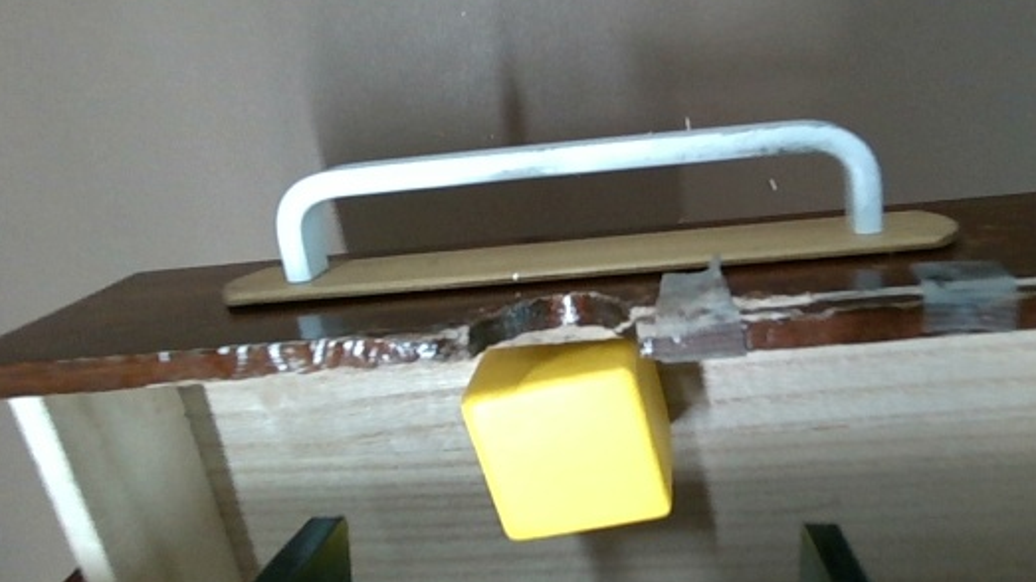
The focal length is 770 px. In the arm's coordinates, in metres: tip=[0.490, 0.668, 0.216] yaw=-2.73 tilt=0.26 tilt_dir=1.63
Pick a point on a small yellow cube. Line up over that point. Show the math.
Small yellow cube: at (571, 434)
Going straight down, the gripper lands at: (606, 423)
Offset right in the image ~ -0.010 m
Offset up in the image ~ -0.003 m
Image right, in the arm's axes = (cos(yaw), sin(yaw)) = (cos(-2.73), sin(-2.73)) = (-0.916, -0.400)
Image up, in the arm's axes = (-sin(yaw), cos(yaw)) = (0.400, -0.916)
Move = offset right * image right + offset up * image up = -0.010 * (-0.916, -0.400) + (-0.003) * (0.400, -0.916) = (0.008, 0.007) m
Target = tip + move = (0.490, 0.668) + (0.008, 0.007) = (0.498, 0.675) m
Distance to move = sqrt(0.008**2 + 0.007**2) = 0.011 m
Lined up before moving (within 0.02 m)? 0.011 < 0.02, so yes
